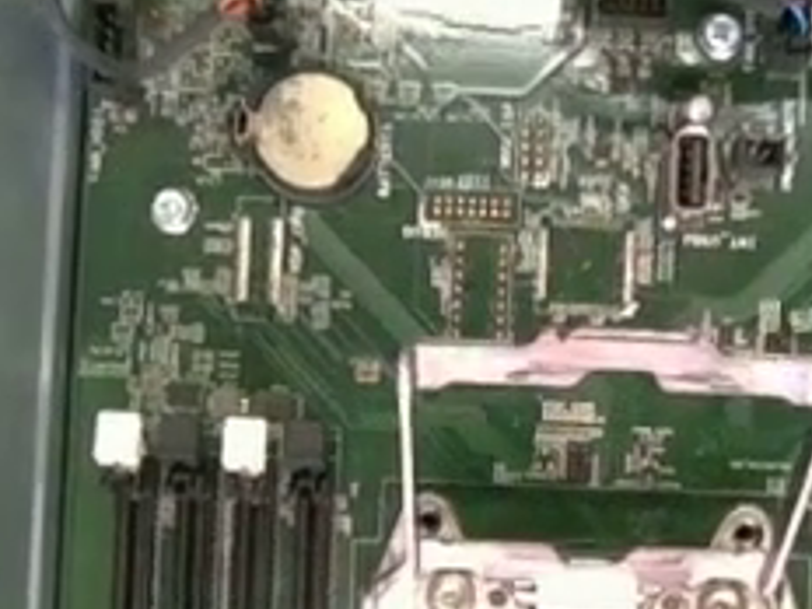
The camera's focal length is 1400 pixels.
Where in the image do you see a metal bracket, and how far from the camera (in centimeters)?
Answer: <614, 355>, 24.3 cm
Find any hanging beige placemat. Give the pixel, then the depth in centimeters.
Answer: This photo doesn't show any hanging beige placemat.
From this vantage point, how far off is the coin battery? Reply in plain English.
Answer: I'd say 23.8 cm.
